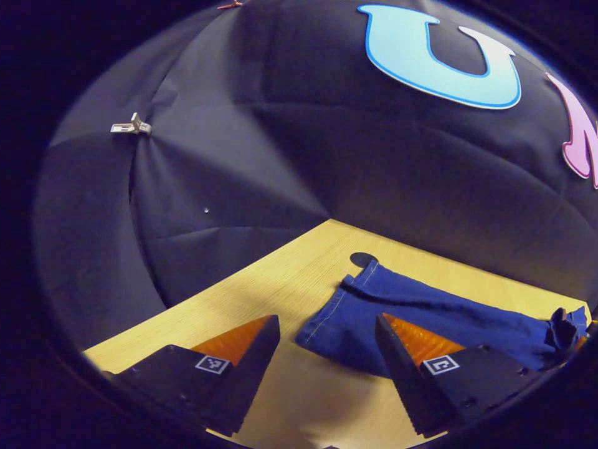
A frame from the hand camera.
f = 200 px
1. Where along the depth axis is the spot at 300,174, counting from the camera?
448 millimetres
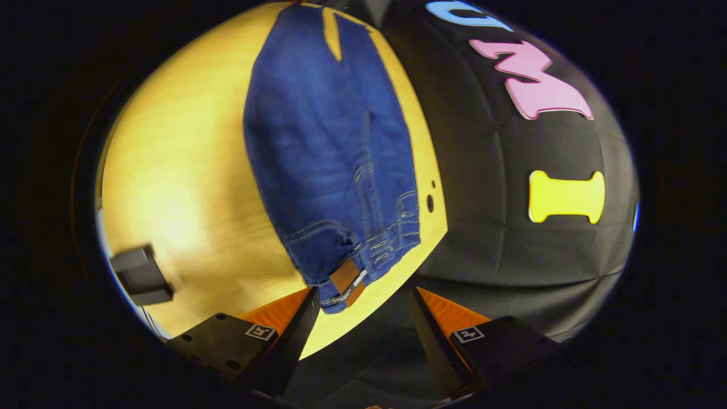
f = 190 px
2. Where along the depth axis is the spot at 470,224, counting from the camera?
587 millimetres
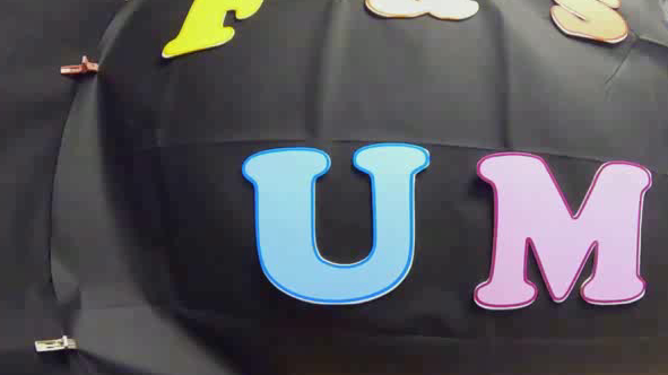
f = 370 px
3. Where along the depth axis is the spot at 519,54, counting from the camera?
572 millimetres
